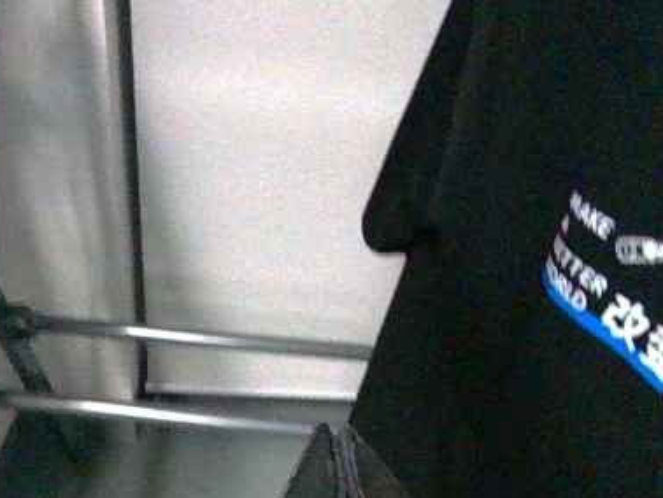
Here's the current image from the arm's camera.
Query: Okay, how far behind point (x=318, y=495) does point (x=25, y=355) sit? I need it in cm. Just the number.
Result: 97
Query: Estimate depth: point (x=292, y=483). I need it in cm. Just the number.
Result: 8
Query: Work out how far point (x=432, y=216) is from the camera's viewpoint. I need it in cm. Just the number.
Result: 64
Query: Roughly how far is point (x=292, y=483) from point (x=25, y=355) in the actual scene? I need it in cm. Just the number.
Result: 109
